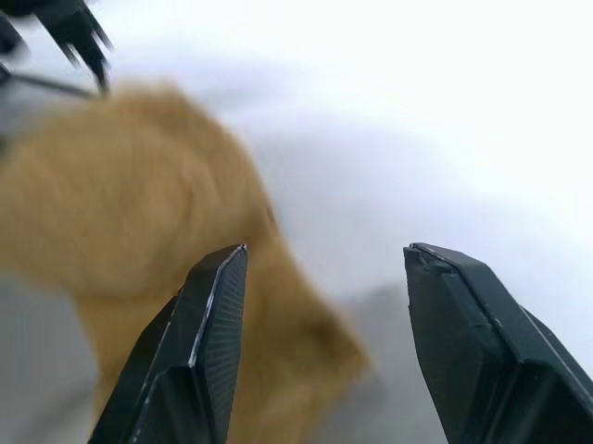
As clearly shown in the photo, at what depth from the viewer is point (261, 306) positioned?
0.337 feet

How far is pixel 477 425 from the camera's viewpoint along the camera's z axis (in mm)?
65

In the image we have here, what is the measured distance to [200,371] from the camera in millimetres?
60

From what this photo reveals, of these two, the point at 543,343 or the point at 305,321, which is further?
the point at 305,321

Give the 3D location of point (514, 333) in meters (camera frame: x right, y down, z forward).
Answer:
(0.037, 0.019, 0.061)

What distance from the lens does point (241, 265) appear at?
0.090 meters

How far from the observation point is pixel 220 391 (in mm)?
69

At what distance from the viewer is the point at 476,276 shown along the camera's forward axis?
0.234 feet

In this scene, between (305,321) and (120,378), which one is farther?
(305,321)

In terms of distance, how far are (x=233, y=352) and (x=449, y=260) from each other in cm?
5.0

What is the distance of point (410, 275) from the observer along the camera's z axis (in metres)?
0.097

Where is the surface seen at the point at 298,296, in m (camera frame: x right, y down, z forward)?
(0.002, 0.022, 0.105)

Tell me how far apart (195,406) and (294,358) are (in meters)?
0.039

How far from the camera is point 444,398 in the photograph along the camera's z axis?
0.073 m

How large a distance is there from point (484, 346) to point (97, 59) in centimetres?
18.0

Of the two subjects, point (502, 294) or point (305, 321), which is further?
point (305, 321)

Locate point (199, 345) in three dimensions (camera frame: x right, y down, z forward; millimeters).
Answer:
(-16, 21, 62)

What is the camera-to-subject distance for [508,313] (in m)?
0.064
